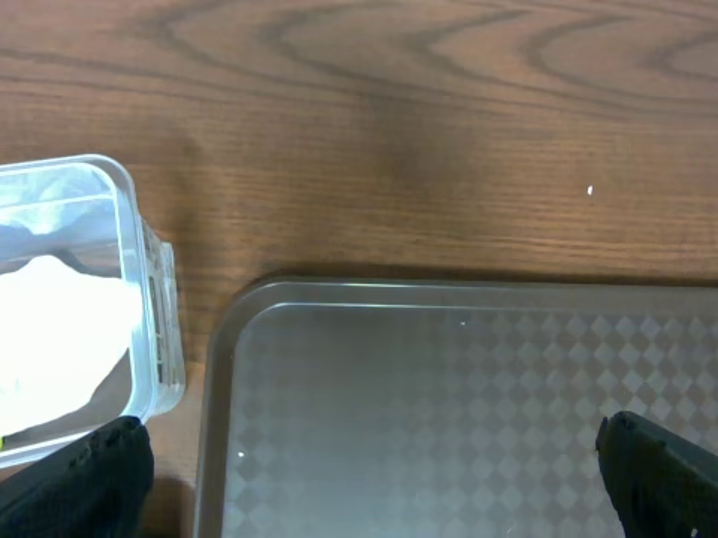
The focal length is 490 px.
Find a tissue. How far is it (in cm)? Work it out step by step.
Pixel: (33, 329)
Endpoints: (9, 273), (41, 423)
Size in the image = √((41 − 9)² + (423 − 273)²) = 153 px
Actual size ≈ 9.1 cm
Depth = focal length × actual size ÷ size in the image = 490 × 9.1 ÷ 153 = 29.1 cm
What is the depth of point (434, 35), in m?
0.381
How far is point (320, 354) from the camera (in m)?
0.308
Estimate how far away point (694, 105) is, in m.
0.387
